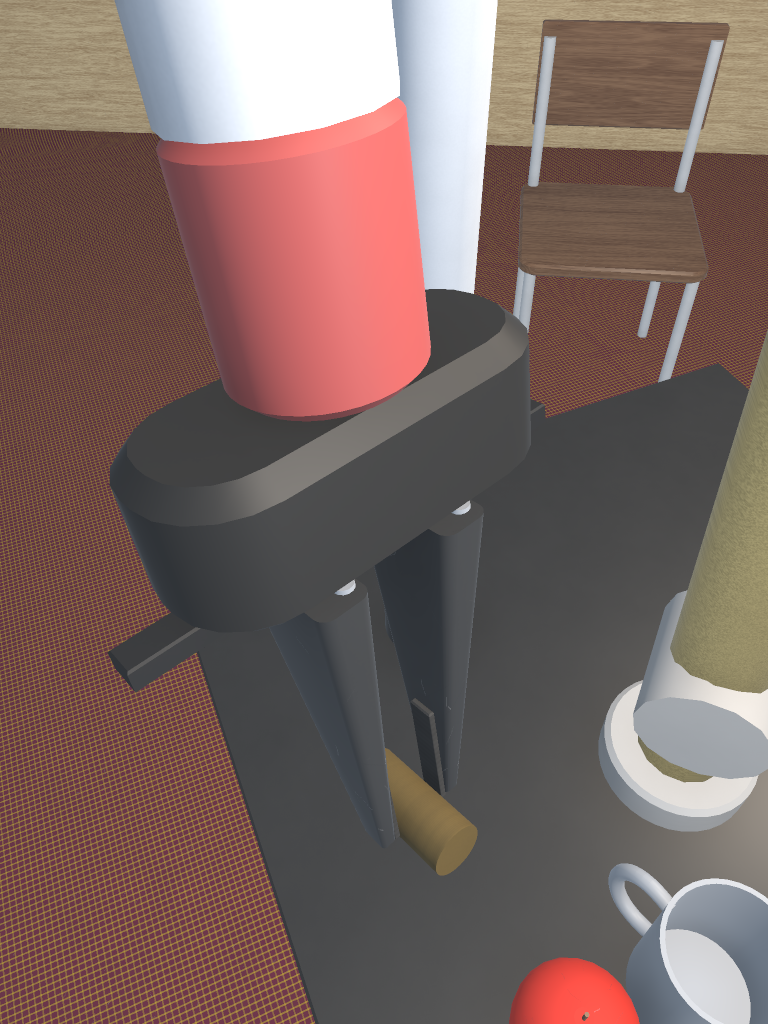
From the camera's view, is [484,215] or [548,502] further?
[484,215]

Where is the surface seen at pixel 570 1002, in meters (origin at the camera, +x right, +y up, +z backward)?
(0.106, -0.278, -0.464)

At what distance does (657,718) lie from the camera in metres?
0.517

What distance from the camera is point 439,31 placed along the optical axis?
29.2 cm

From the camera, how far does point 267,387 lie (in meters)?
0.145

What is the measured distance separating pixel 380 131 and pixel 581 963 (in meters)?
0.502

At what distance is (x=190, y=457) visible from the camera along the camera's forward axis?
0.147 metres

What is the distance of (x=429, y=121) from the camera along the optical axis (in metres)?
0.322

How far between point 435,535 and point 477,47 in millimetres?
212

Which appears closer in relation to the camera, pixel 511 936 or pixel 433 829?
pixel 433 829

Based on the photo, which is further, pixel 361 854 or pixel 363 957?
pixel 361 854

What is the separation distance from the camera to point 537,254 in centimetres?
195.7

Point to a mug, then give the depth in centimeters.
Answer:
(698, 951), 53.8 centimeters

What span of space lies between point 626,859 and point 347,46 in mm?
589

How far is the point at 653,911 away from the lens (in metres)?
0.559

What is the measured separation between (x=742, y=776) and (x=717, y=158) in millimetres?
3333

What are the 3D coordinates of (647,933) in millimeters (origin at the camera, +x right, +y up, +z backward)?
(162, -258, -502)

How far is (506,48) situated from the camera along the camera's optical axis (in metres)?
3.096
